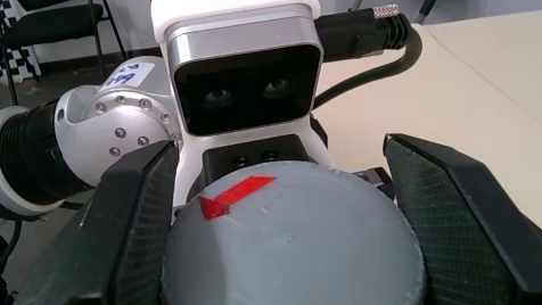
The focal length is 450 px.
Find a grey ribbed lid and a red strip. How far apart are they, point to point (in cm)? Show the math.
Grey ribbed lid: at (294, 290), depth: about 7.0 cm
Red strip: at (215, 207), depth: about 8.5 cm
Gap in the image plane: about 1.7 cm
Depth gap = 8.5 - 7.0 = 1.5 cm
Distance = sqrt(gap in the image plane^2 + depth gap^2) = sqrt(1.7^2 + 1.5^2) = 2.3 cm
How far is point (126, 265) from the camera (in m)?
0.062
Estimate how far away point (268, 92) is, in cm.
13.7
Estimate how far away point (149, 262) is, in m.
0.074
